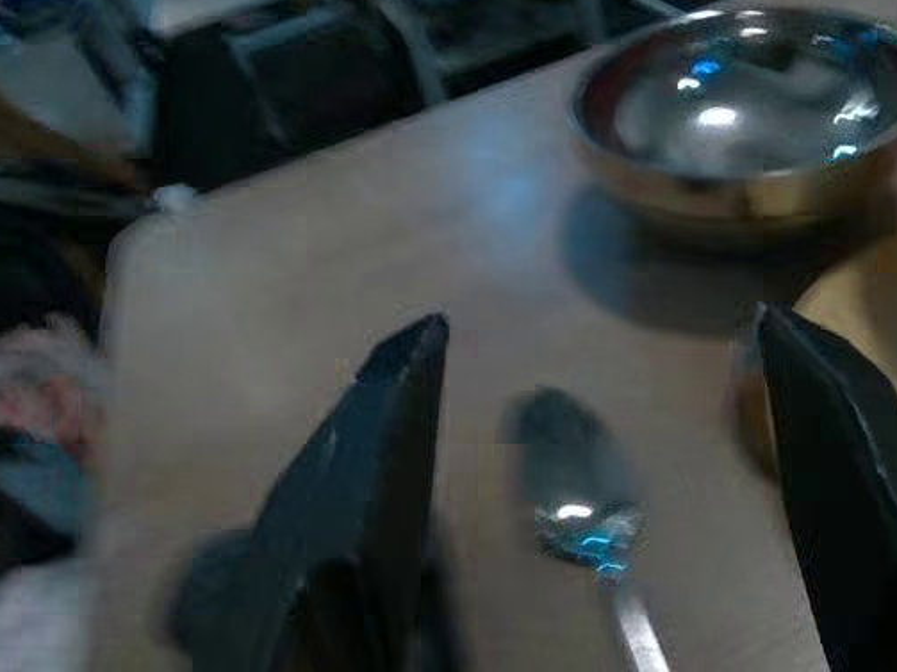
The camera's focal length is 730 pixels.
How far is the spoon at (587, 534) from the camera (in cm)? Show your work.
Real size ≈ 3.1 cm
Edge pixels: (548, 548), (643, 517)
Size in pixels = sqrt((643 - 548)^2 + (548 - 517)^2) = 100 px
Distance = focal length * real size / size in pixels = 730 * 3.1 / 100 = 22.6 cm
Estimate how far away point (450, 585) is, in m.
0.222
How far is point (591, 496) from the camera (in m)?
0.235
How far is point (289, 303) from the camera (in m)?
0.350
